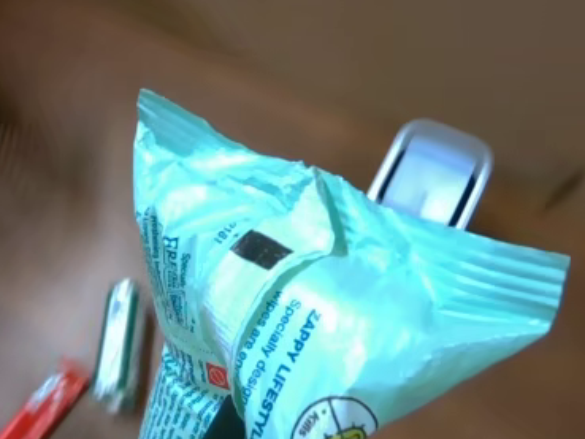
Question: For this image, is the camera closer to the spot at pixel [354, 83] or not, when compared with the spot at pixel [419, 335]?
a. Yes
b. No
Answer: b. No

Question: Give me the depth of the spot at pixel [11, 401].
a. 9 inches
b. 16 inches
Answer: b. 16 inches

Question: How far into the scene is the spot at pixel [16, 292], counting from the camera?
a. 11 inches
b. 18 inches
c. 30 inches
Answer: b. 18 inches

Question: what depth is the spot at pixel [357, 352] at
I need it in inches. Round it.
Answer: 3 inches.

